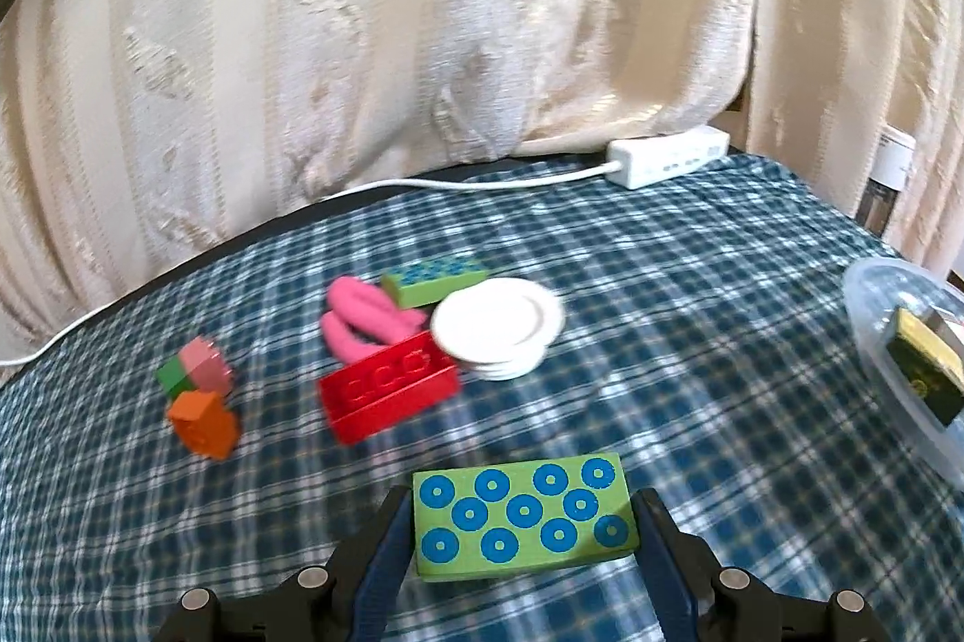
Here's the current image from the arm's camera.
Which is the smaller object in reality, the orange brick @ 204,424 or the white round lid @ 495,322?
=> The orange brick
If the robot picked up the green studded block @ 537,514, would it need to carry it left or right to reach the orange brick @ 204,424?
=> Left
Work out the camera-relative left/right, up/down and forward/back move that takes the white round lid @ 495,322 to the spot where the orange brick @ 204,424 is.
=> Left: 0.147 m, down: 0.052 m, back: 0.046 m
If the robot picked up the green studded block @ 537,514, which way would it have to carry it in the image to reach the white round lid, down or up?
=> Up
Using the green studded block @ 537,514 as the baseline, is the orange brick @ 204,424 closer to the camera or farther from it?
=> Farther
